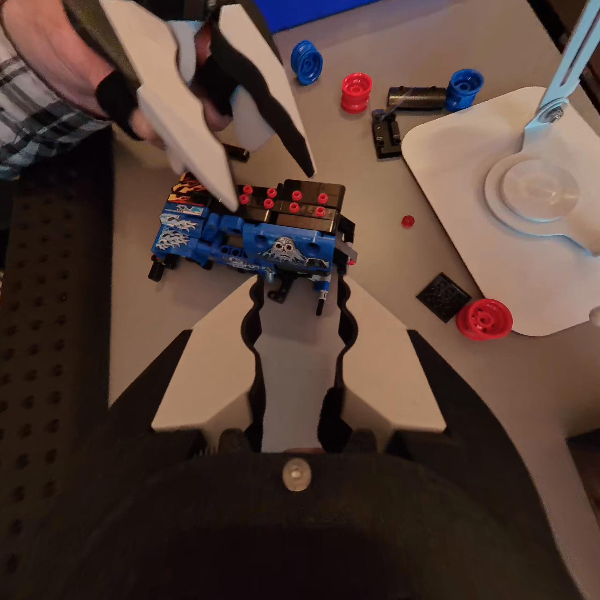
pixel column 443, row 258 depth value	0.225 metres
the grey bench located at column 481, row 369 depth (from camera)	0.199 metres
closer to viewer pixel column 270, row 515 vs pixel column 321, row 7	Pixel column 270, row 515
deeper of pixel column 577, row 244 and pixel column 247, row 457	Pixel column 577, row 244
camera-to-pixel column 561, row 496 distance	0.173 metres
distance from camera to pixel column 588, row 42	0.178 metres
